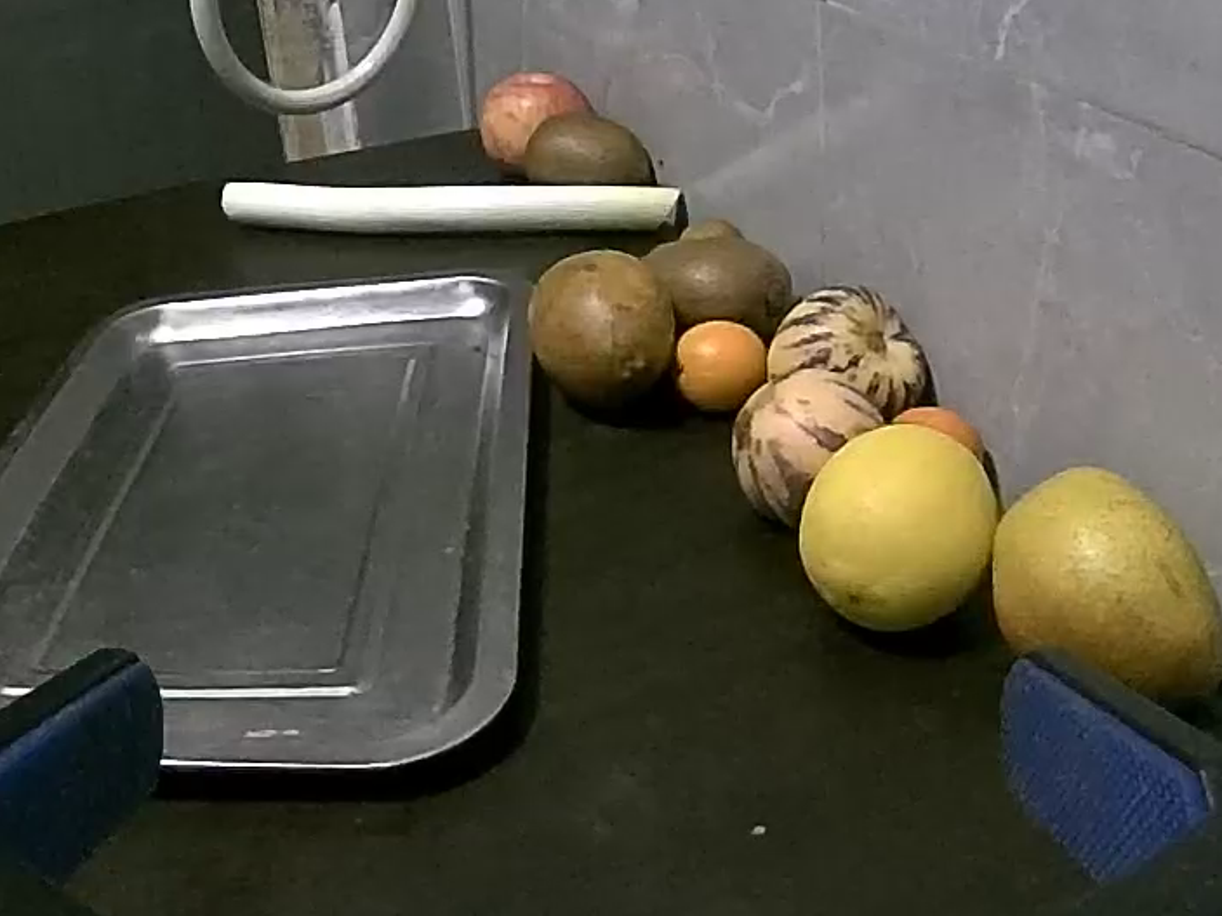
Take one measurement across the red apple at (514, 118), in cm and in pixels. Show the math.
Physical size ≈ 6.0 cm
Opposite edges: (482, 146), (564, 78)
Size in pixels = √((564 − 482)² + (146 − 78)²) = 107 px
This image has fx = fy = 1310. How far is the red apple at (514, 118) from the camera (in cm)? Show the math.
Depth = focal length × physical size ÷ size in pixels = 1310 × 6.0 ÷ 107 = 73.5 cm
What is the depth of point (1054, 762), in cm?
12.0
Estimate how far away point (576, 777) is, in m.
0.34
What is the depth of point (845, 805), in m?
0.32
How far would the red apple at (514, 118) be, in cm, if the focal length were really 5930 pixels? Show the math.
Depth = focal length × physical size ÷ size in pixels = 5930 × 6.0 ÷ 107 = 332.5 cm
